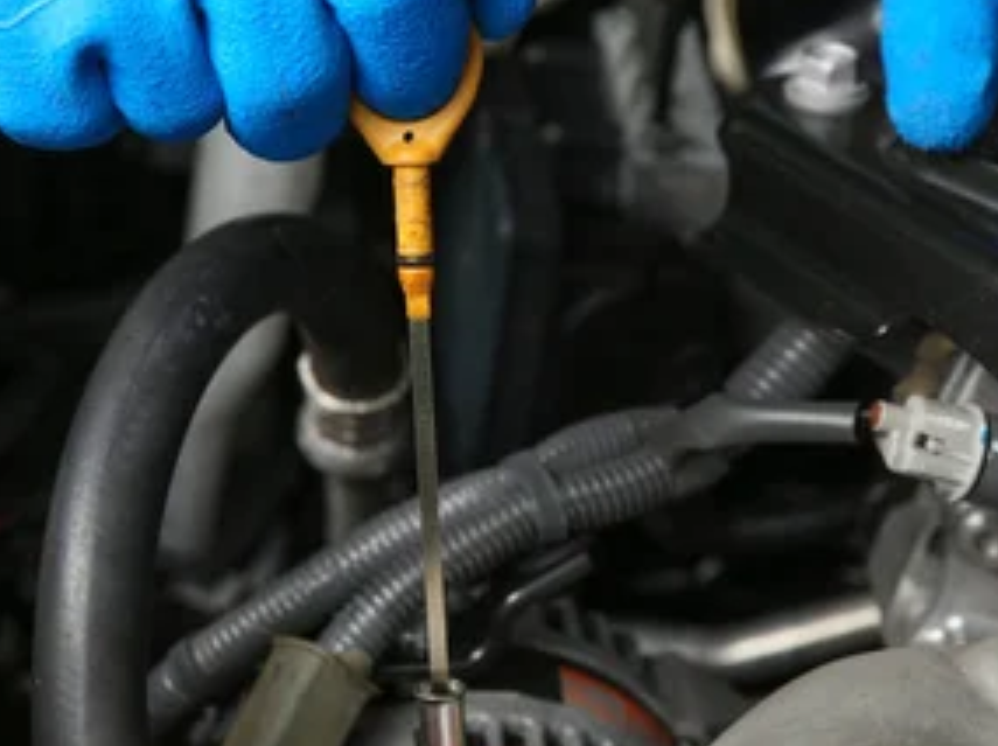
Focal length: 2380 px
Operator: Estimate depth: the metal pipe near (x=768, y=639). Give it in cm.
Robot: Estimated at 69.7 centimetres.
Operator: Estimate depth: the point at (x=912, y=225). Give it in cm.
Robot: Estimated at 61.3 centimetres.
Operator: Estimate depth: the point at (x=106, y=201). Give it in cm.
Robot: Estimated at 83.5 centimetres.
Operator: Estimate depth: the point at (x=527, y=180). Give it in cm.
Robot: Estimated at 74.8 centimetres.
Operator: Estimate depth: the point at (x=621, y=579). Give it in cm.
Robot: Estimated at 76.0 centimetres.
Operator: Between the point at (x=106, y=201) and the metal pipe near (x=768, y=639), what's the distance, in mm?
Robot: About 295 millimetres.
